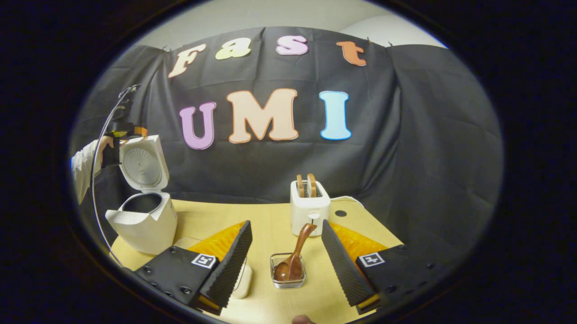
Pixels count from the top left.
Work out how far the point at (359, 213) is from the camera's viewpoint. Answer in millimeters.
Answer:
Somewhere near 583 millimeters.
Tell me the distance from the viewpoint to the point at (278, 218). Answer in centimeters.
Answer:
I'd say 57.7 centimeters.
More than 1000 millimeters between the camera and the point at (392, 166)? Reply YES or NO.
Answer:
NO
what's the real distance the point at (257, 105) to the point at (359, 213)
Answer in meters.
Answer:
Looks like 0.789 meters.
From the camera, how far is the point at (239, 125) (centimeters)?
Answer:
70.7 centimeters.
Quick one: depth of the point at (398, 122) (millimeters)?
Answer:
I'd estimate 687 millimeters.
